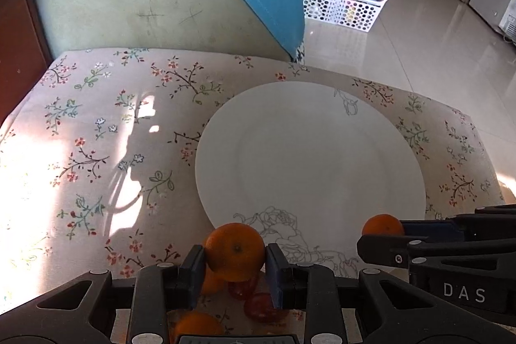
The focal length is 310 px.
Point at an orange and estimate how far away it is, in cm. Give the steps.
Position in the image: (233, 249)
Edge pixels: (231, 223), (238, 281)
Span in the image = sqrt((238 - 231)**2 + (281 - 223)**2) = 58 px
Actual span ~ 2.9 cm
Distance from the camera = focal length * actual span / span in the image = 310 * 2.9 / 58 = 15.5 cm
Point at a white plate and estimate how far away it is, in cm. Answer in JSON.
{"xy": [299, 162], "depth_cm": 26.2}
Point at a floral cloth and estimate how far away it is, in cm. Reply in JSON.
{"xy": [85, 182], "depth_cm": 24.0}
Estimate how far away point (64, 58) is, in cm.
32.0
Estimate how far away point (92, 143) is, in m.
0.259
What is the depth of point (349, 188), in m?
0.251
